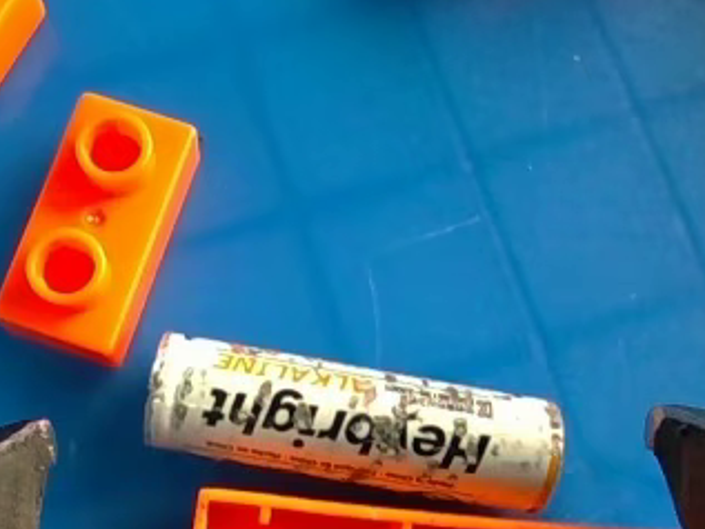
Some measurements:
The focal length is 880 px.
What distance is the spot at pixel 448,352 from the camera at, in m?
0.118m, roughly.
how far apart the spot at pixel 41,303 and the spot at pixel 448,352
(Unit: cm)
It's about 5.2cm.
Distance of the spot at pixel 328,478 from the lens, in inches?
4.3in or so.
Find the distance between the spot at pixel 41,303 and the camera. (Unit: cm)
The spot at pixel 41,303 sits about 10.1cm away.
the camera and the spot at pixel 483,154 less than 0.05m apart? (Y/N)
N
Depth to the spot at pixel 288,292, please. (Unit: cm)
11.7cm.
